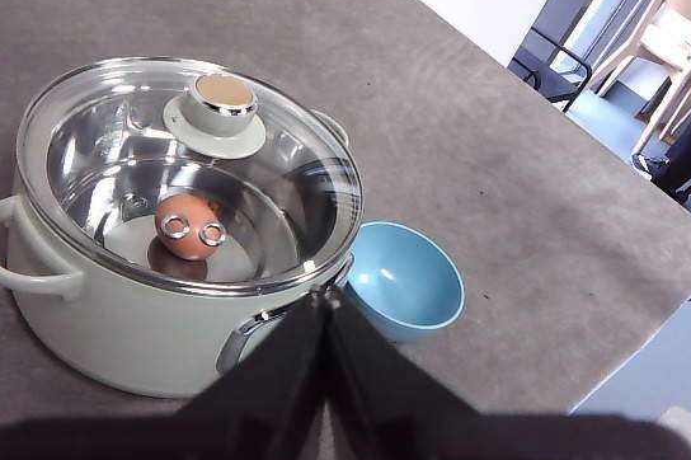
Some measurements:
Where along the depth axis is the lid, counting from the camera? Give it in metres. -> 0.454
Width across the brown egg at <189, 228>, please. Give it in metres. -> 0.043
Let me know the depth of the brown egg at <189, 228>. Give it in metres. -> 0.417
